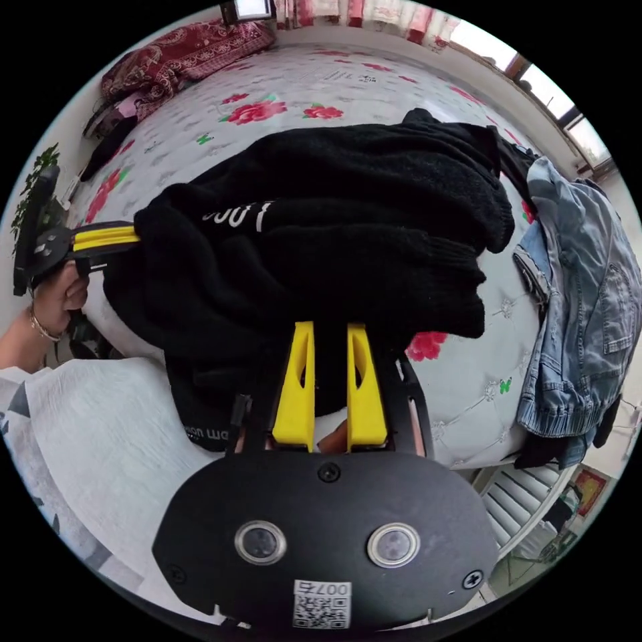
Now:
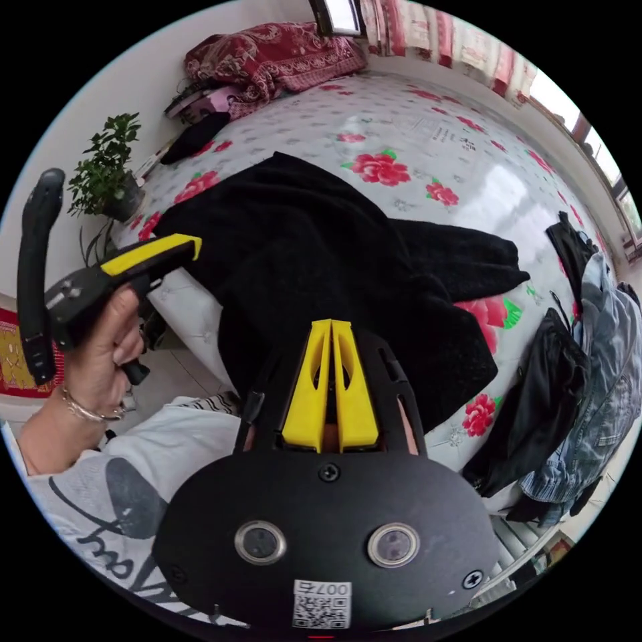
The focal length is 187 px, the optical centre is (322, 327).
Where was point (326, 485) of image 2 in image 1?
on the gripper
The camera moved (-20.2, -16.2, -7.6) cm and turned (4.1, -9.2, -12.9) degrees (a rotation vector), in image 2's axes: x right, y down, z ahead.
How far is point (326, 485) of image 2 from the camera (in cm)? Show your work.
Same point in image 1: it moves with the camera, so can't triangulate
Depth by eye ≈ 4.1 cm
